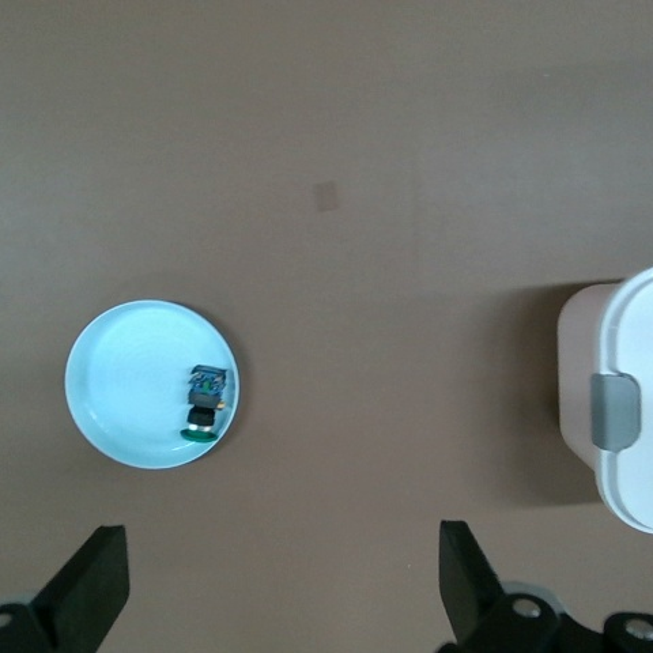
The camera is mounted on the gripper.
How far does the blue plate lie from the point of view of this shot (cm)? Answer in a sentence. The blue plate sits about 57.9 centimeters away.
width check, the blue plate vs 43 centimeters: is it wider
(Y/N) N
